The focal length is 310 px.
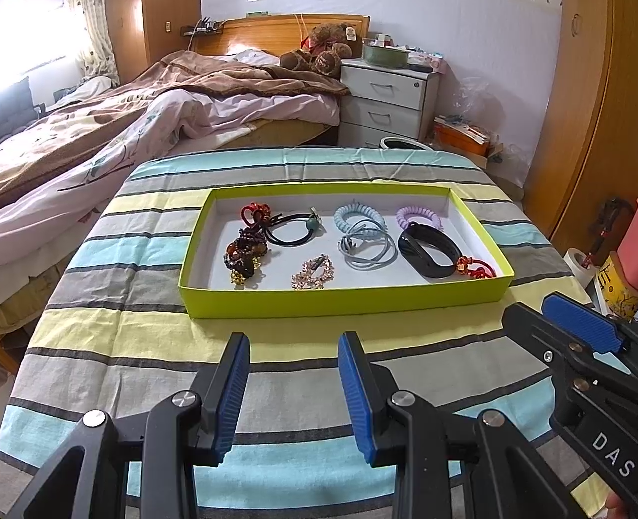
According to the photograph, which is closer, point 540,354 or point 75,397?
point 540,354

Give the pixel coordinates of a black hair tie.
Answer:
[293,231]

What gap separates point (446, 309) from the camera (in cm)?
24.5

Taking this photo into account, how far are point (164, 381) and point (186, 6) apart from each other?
8.890 ft

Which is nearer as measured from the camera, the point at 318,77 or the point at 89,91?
the point at 318,77

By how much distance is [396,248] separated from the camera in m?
0.298

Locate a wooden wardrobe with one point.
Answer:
[625, 111]

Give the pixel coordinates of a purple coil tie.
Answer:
(421, 212)

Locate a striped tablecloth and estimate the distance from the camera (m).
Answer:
(110, 321), 0.206 m

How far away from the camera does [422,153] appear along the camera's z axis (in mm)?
484

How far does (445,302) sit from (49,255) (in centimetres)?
72.1

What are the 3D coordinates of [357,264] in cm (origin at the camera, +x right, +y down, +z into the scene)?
(3.5, 0.4, 27.8)

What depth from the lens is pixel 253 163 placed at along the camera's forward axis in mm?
426

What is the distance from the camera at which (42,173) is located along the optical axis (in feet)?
1.681

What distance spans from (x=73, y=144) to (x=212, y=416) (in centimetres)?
93.6

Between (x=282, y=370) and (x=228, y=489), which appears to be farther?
(x=282, y=370)

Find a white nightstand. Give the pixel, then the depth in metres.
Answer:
[388,103], 1.199 metres

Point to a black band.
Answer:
(430,251)

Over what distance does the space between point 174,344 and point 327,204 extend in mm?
216

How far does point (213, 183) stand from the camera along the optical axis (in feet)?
1.269

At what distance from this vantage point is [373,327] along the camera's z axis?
9.03 inches

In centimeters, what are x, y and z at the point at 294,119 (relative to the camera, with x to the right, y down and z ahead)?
(-8.9, -54.0, 110.2)

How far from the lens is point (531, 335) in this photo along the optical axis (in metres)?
0.115
